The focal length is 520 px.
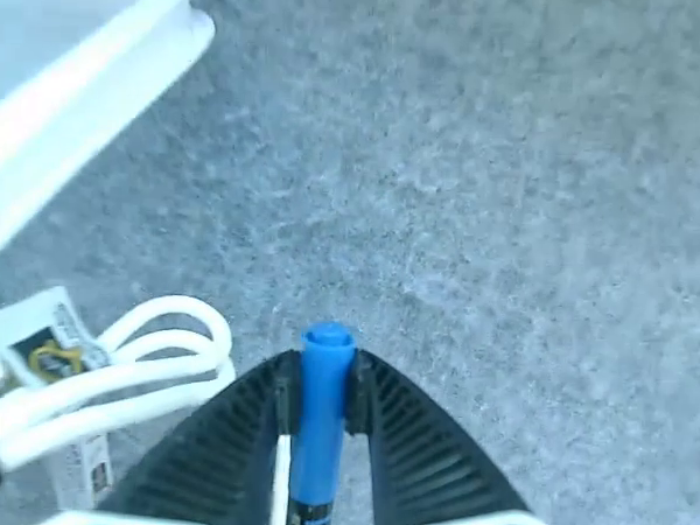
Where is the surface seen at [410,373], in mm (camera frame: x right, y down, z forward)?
(24, 45, 211)

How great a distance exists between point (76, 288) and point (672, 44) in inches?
9.74

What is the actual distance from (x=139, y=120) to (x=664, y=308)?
0.216m

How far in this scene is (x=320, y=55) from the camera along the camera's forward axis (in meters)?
0.199

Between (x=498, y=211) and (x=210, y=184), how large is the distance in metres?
0.113

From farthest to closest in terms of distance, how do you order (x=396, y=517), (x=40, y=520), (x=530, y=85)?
1. (x=40, y=520)
2. (x=530, y=85)
3. (x=396, y=517)

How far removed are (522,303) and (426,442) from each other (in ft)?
0.405

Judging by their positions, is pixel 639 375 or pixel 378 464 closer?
pixel 378 464

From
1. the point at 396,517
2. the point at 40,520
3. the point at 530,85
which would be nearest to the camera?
the point at 396,517

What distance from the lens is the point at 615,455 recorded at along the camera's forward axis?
20.9 cm

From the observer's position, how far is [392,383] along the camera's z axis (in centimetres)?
11.5

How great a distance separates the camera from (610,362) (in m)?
0.206

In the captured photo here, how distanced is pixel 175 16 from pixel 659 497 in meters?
0.266

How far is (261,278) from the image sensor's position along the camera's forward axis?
210 millimetres

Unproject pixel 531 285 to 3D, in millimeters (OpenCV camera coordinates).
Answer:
(71, 9, 205)

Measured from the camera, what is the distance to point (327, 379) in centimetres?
12.3

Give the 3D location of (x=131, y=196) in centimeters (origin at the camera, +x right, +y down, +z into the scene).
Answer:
(-8.6, -2.6, 20.9)

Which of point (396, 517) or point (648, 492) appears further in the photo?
point (648, 492)

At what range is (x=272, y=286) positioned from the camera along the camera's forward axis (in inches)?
8.27

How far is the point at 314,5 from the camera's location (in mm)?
197

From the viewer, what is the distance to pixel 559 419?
209 millimetres

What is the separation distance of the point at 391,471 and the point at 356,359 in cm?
3.9

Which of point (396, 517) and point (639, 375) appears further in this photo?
point (639, 375)
